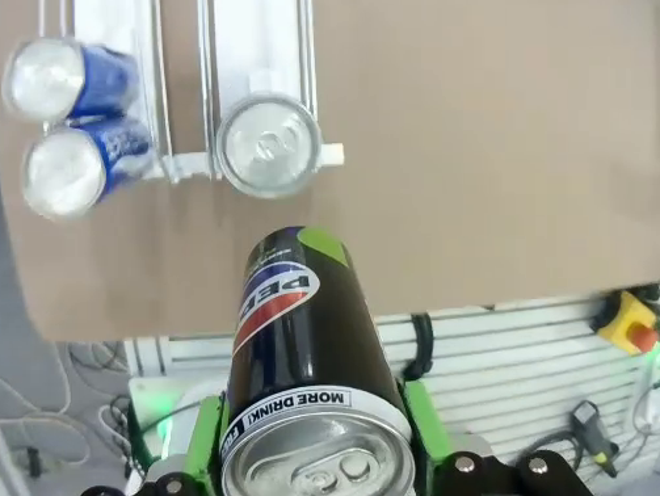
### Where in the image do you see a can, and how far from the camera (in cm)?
(306, 375), 12.2 cm

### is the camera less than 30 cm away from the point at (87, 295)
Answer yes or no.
no

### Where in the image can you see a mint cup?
no mint cup in this image

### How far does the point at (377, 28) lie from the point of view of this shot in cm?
36.6

